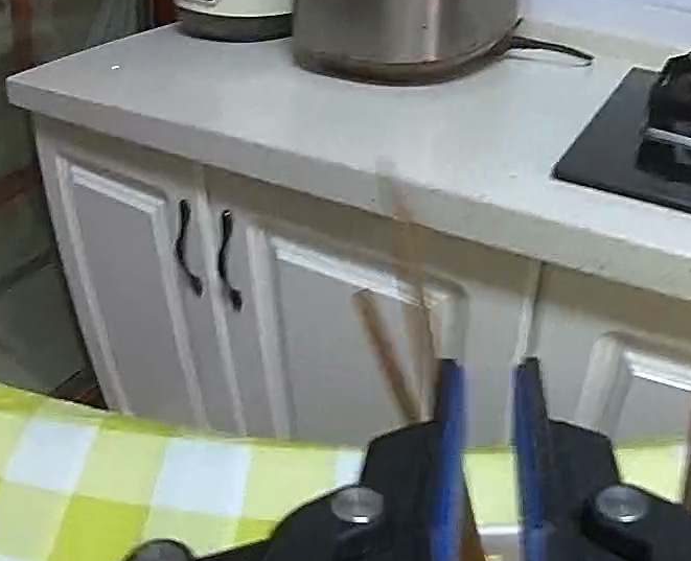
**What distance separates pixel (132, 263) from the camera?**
882 millimeters.

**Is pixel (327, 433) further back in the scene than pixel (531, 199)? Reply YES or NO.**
YES

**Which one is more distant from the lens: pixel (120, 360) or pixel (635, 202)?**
pixel (120, 360)

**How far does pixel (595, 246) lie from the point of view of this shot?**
It's 467 millimeters away.

